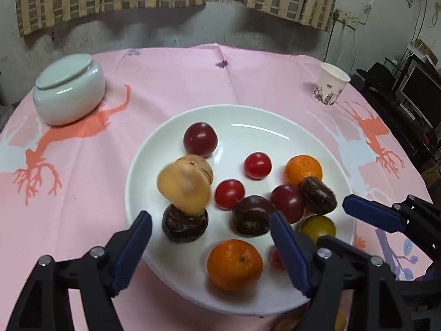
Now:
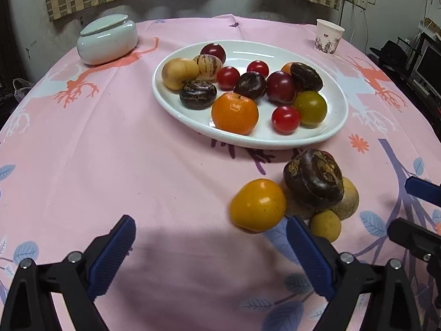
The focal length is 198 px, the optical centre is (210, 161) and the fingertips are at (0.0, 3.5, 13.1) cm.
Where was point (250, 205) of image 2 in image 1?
out of view
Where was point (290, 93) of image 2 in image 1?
[298, 214]
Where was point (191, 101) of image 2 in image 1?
[176, 237]
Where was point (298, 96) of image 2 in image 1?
[307, 222]
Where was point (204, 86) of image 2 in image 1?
[193, 216]
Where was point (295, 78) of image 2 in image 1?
[306, 197]
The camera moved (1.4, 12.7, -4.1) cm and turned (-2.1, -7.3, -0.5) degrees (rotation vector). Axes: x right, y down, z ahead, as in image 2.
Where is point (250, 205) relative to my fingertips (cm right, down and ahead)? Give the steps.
In image 1: out of view, so can't triangulate
Depth by eye ≈ 12.8 cm
Right of the camera = (x − centre x) × depth / focal length = (250 − 210) × 12.8 / 198 = 2.6 cm
Down from the camera = (y − centre y) × depth / focal length = (205 − 161) × 12.8 / 198 = 2.8 cm
Offset = (right, down, depth) − fingertips = (2.6, 2.8, 12.8) − (0.0, 3.5, 13.1) = (2.6, -0.7, -0.3) cm
If I closed now, would that point be between the fingertips? maybe
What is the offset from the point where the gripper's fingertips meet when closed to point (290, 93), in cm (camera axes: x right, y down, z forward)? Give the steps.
In image 1: (298, 214)
Lens distortion: too large to triangulate
Depth by eye ≈ 20.7 cm
Right of the camera ≈ 9.3 cm
Down from the camera ≈ -7.9 cm
Offset = (right, down, depth) − fingertips = (9.3, -7.9, 20.7) − (0.0, 3.5, 13.1) = (9.3, -11.4, 7.6) cm
If I closed now, would that point be between the fingertips? no
